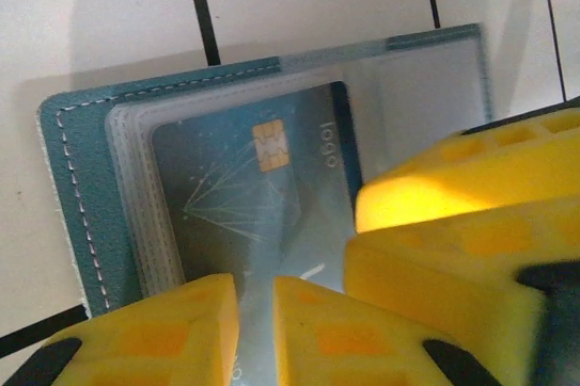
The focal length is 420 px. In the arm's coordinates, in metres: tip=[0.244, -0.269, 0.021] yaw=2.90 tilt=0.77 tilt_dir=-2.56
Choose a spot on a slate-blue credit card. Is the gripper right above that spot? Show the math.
Slate-blue credit card: pixel (261, 177)
Spot straight below the gripper: (242, 292)
Error right in the image ~ 0.005 m
Error up in the image ~ 0.027 m
Image right, in the arm's axes = (cos(yaw), sin(yaw)) = (cos(2.90), sin(2.90)) = (-0.971, 0.239)
Image up, in the arm's axes = (-sin(yaw), cos(yaw)) = (-0.239, -0.971)
Move = error right * image right + error up * image up = 0.005 * (-0.971, 0.239) + 0.027 * (-0.239, -0.971) = (-0.011, -0.025) m
Target = tip + move = (0.244, -0.269) + (-0.011, -0.025) = (0.233, -0.294) m
Length of the move = sqrt((-0.011)**2 + (-0.025)**2) = 0.027 m
Lined up (within 0.02 m)? 0.027 >= 0.02, so no
